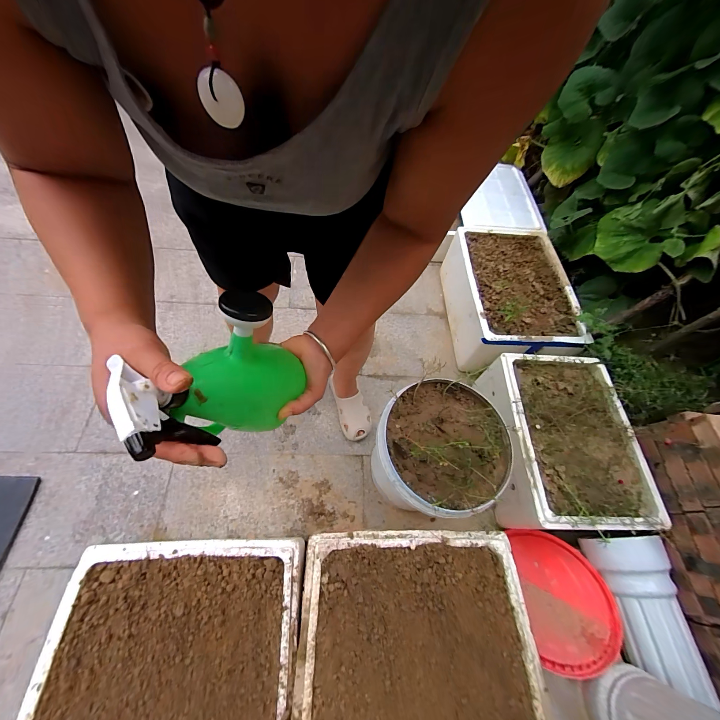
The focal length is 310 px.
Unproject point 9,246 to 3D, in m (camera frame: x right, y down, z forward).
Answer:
(-1.566, -0.508, 1.376)

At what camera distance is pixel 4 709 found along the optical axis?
699mm

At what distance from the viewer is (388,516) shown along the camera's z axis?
0.951 metres

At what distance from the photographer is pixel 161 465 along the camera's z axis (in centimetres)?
97.3

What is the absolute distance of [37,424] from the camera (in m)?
1.002

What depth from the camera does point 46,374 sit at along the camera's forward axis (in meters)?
1.090

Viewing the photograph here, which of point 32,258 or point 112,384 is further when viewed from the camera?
point 32,258

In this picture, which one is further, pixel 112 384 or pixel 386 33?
pixel 112 384

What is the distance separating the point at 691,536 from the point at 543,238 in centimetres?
106.8

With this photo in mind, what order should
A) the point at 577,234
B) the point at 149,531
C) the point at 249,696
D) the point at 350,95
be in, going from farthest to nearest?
the point at 577,234 → the point at 149,531 → the point at 249,696 → the point at 350,95

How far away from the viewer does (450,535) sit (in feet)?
2.228

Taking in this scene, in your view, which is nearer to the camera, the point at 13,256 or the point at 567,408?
the point at 567,408

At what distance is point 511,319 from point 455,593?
2.663 feet

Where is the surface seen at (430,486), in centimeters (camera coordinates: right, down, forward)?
(16.0, 28.5, 69.4)

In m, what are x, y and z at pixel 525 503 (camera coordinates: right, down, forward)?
(0.445, 0.387, 0.829)

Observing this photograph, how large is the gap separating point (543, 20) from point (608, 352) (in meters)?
1.073

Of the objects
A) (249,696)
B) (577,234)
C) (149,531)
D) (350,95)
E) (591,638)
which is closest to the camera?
(350,95)

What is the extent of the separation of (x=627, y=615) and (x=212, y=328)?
60.43 inches

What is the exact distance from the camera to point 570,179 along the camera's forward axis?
4.217 ft

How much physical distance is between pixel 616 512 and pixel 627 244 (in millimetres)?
912

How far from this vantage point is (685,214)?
95.3cm

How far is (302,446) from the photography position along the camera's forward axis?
1.028 meters

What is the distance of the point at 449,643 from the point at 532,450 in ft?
1.609
